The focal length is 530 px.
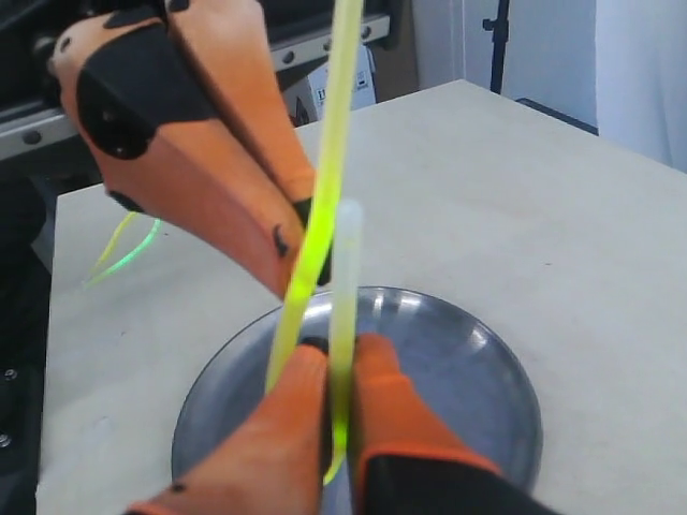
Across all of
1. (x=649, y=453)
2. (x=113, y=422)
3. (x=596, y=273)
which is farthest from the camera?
(x=596, y=273)

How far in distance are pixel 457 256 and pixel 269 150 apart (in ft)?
1.414

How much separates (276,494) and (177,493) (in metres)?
0.012

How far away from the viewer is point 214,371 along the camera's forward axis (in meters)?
0.439

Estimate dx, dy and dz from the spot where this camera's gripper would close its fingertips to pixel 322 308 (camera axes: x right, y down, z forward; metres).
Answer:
(-0.018, 0.035, 0.364)

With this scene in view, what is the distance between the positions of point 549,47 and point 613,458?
3.587 ft

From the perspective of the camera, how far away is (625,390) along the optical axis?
39.1 cm

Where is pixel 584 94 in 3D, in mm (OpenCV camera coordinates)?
(528, -306, 1165)

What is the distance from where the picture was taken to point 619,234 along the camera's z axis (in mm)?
543

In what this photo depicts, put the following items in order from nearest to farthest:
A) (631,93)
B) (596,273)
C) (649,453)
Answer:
(649,453) → (596,273) → (631,93)

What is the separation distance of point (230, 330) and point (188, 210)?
0.371m

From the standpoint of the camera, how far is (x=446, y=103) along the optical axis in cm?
90.7

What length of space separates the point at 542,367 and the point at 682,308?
0.460 ft

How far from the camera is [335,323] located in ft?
0.332

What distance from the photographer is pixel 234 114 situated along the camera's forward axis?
142 mm

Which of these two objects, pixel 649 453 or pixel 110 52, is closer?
pixel 110 52

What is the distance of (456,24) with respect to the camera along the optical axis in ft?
5.197

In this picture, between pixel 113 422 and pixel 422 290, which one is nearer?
pixel 113 422

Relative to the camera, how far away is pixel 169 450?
40.4 centimetres

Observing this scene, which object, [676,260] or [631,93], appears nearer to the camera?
[676,260]

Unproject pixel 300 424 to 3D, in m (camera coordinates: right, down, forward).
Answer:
(-0.006, 0.028, 0.080)

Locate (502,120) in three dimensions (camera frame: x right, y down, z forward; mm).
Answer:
(246, -175, 814)

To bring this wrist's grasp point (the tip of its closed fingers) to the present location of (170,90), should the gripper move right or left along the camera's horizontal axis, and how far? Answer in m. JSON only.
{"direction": "left", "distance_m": 0.044}

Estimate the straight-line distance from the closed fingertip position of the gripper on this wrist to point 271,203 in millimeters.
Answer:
48

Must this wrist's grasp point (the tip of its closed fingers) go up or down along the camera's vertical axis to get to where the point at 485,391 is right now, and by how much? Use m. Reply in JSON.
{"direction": "down", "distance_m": 0.085}

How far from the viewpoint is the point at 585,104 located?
1173 mm

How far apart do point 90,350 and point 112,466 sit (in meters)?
0.146
